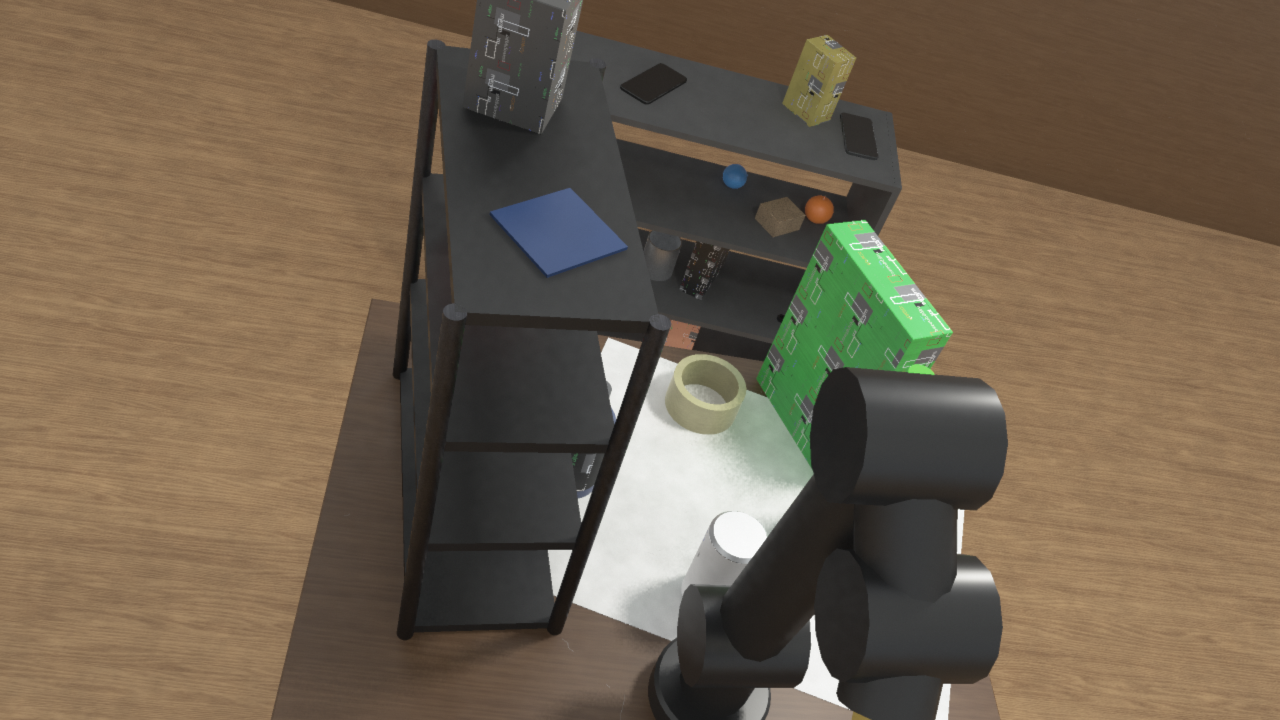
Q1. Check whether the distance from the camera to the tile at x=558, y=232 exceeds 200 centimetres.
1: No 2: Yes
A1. 1

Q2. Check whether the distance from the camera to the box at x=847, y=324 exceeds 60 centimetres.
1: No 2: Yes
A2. 2

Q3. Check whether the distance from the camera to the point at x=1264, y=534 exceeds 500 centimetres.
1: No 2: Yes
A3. 1

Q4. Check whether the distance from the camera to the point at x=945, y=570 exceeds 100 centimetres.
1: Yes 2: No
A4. 2

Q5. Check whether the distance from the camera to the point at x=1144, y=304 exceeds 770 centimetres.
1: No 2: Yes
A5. 1

